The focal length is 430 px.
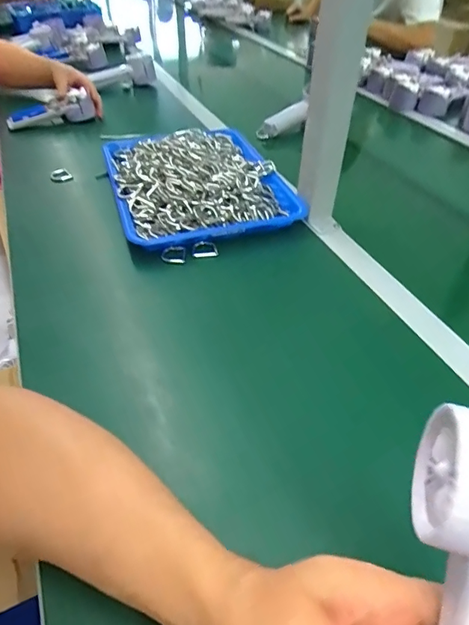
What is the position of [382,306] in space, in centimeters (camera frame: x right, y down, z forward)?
(21.3, -0.8, 62.4)

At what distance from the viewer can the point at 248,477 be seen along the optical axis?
0.68 metres

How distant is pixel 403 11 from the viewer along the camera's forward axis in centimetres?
136.8

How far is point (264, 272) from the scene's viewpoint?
1.954 ft

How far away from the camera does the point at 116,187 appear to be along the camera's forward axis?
62.9cm

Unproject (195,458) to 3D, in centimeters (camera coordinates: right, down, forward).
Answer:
(-6.1, 22.6, 66.6)

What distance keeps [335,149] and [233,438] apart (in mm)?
443

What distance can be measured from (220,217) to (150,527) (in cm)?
41.7

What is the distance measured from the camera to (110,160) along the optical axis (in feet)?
2.31

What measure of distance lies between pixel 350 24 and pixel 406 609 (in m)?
0.50

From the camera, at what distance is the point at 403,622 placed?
0.20m

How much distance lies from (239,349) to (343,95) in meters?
0.36

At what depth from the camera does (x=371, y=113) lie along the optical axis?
45.21 inches

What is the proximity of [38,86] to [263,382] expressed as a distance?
2.777ft

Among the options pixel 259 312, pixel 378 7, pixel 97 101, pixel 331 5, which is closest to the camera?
pixel 331 5

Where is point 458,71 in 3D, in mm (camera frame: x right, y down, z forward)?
(563, -605, 1085)

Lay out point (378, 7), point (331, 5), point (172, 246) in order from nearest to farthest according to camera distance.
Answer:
1. point (331, 5)
2. point (172, 246)
3. point (378, 7)

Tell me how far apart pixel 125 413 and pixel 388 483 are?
0.41m

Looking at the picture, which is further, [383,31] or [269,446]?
[383,31]

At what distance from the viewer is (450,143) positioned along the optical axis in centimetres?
96.9

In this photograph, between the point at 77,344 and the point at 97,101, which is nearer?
the point at 77,344

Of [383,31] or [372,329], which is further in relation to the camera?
[383,31]

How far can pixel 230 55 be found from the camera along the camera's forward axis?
247.1cm
